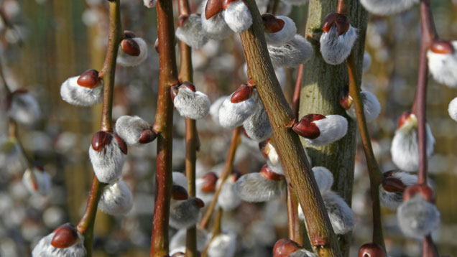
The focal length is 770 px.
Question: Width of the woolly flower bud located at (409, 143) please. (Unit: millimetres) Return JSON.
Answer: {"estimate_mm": 12}

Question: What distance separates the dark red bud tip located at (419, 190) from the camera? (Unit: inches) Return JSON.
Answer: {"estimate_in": 6.9}

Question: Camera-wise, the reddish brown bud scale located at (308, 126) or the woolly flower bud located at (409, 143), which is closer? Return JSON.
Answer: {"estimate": "reddish brown bud scale"}

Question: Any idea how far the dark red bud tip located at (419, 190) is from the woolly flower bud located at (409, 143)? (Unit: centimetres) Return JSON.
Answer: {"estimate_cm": 4.2}

